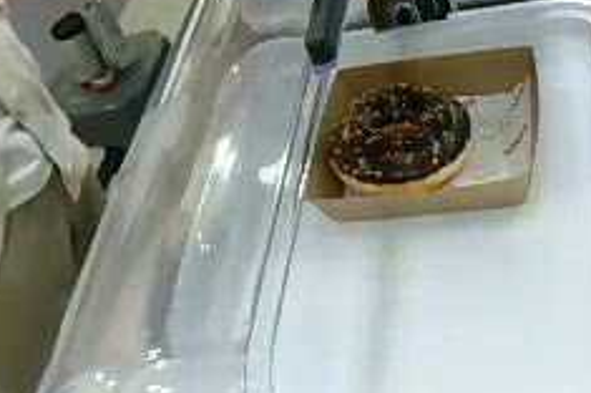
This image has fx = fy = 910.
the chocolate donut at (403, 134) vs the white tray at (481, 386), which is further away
The chocolate donut, I'd say.
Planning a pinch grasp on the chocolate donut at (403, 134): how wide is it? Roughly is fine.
About 0.09m across.
